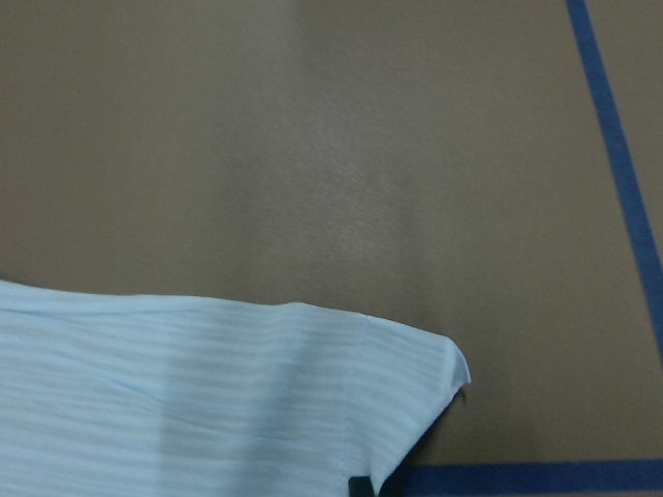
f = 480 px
deeper object, the point at column 130, row 52 vs the point at column 311, row 415:
point at column 130, row 52
the point at column 542, row 362 depth estimate (centimeters):
18
the point at column 348, row 380 ↔ the point at column 42, row 324 distance (centimeters):
12
distance camera to the point at column 42, row 324 (centimeters):
18
the point at column 555, row 318 distance from viewpoint (centimeters):
19
depth order the point at column 516, row 116 vs the point at column 348, row 380 - farther:
point at column 516, row 116
3D distance between the point at column 311, row 415 and the point at column 516, row 116 (centimeters):
16
